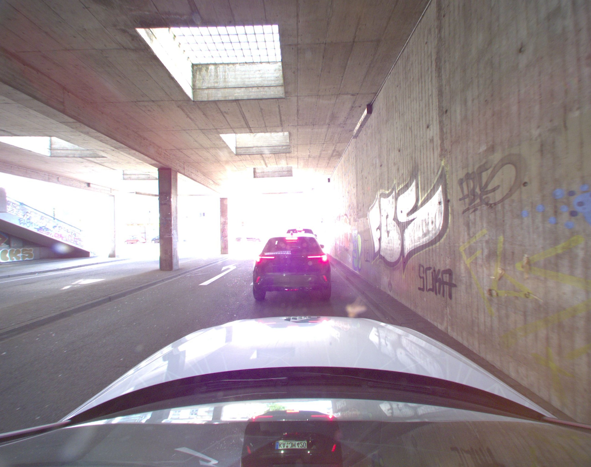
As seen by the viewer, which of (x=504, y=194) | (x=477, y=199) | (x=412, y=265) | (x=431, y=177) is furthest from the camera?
(x=412, y=265)

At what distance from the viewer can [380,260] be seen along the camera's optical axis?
5.61 meters

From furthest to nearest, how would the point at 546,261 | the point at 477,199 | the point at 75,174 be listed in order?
the point at 75,174 > the point at 477,199 > the point at 546,261

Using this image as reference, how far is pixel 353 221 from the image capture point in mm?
8165

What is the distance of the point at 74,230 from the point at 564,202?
2157 cm

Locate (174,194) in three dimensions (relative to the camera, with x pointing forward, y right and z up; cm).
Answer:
(897, -509, 151)

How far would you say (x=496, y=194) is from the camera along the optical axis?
2.31 metres

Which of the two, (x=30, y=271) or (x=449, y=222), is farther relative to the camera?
(x=30, y=271)

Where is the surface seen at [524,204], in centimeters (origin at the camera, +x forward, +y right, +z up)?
(201, 205, 25)

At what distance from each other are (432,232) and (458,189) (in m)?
0.78

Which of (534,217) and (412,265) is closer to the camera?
(534,217)

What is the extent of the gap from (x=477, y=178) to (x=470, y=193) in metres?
0.19

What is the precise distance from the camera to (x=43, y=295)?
5.74 meters

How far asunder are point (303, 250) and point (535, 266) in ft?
11.6

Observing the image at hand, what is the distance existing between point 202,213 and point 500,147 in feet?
170

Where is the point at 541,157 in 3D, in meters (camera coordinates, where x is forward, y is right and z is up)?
(1.87, 2.05, 0.63)

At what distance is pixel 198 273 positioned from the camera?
28.5 feet

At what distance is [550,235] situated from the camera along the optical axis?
5.94 feet

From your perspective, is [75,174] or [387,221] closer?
[387,221]

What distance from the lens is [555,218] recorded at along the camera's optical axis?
178 cm

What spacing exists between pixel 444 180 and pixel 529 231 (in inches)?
51.6

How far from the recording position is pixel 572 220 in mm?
1668

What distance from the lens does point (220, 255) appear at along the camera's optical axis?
1443cm
